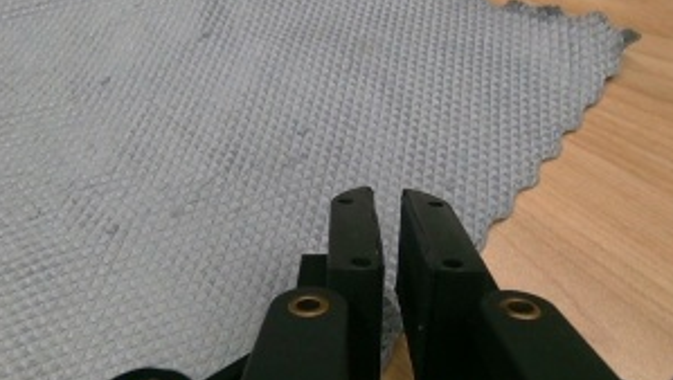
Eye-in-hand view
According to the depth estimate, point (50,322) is 0.119 metres from the camera.
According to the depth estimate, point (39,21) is 0.185 metres from the camera.
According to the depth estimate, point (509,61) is 0.164 metres from the camera.
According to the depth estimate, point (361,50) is 0.169 metres from the camera.
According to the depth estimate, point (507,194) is 0.134 metres from the camera.
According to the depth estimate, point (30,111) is 0.160 metres from the camera.
